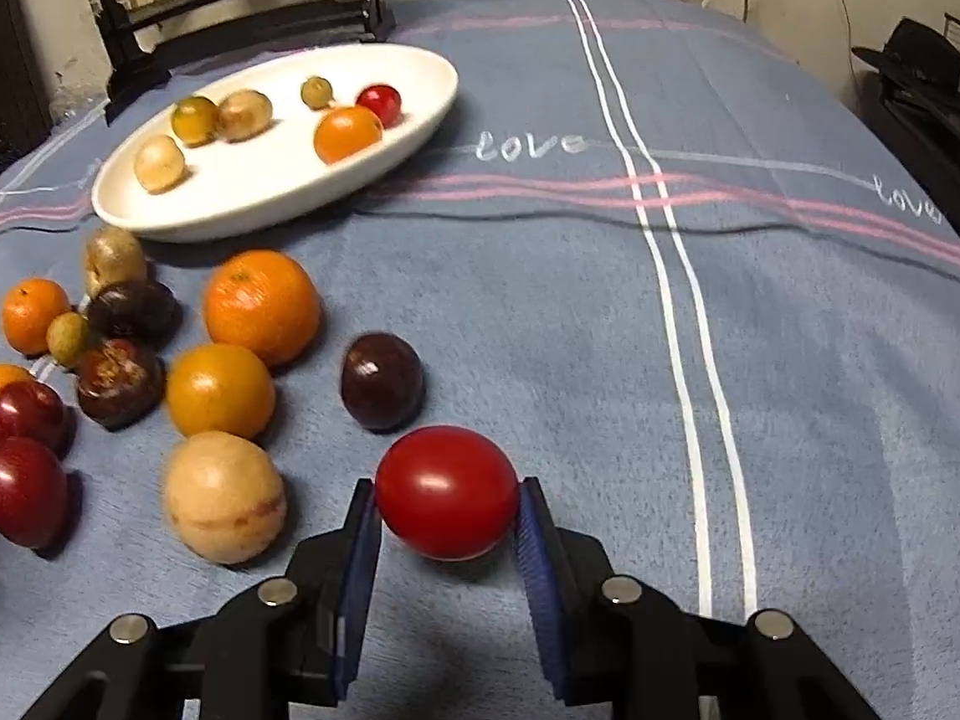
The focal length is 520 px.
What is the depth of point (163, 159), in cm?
28.5
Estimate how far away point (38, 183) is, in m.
0.388
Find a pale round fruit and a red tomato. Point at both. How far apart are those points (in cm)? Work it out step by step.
Pale round fruit: pixel (223, 496), depth ≈ 12.4 cm
Red tomato: pixel (445, 491), depth ≈ 10.6 cm
Offset in the image plane ≈ 6.0 cm
Depth offset = 12.4 − 10.6 = 1.8 cm
Total distance = √(offset in the image plane² + depth offset²) = √(6.0² + 1.8²) = 6.3 cm
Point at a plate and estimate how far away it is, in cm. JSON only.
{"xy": [257, 212], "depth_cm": 22.3}
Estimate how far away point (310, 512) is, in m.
0.154
